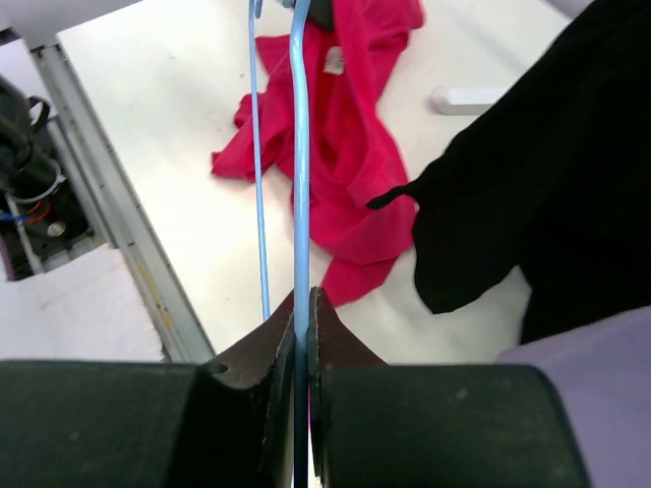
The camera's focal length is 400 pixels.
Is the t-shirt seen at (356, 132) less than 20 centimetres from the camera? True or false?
false
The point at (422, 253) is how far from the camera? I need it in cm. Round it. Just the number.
32
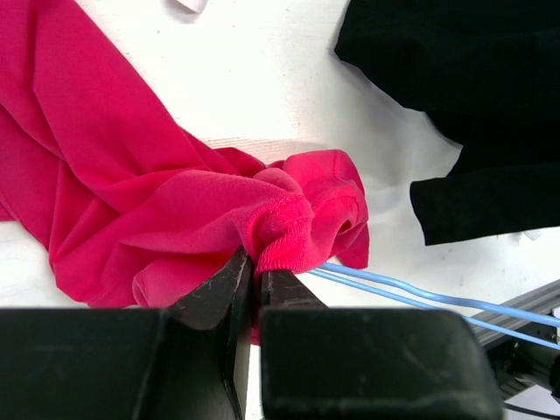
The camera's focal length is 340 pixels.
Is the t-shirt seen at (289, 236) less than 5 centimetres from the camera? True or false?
false
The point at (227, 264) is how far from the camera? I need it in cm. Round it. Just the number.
12
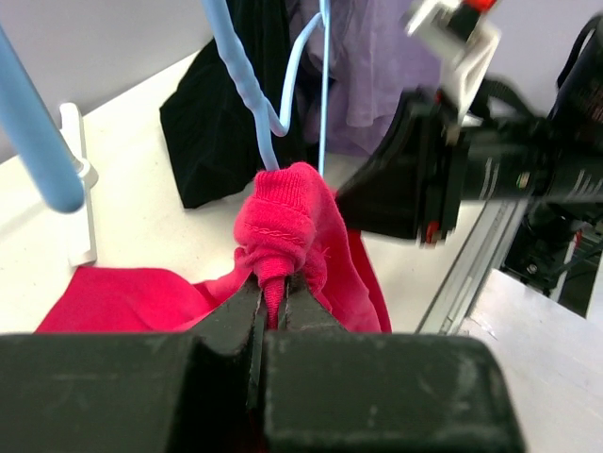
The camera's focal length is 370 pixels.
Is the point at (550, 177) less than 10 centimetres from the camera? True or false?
false
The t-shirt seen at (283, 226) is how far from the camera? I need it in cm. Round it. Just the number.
12
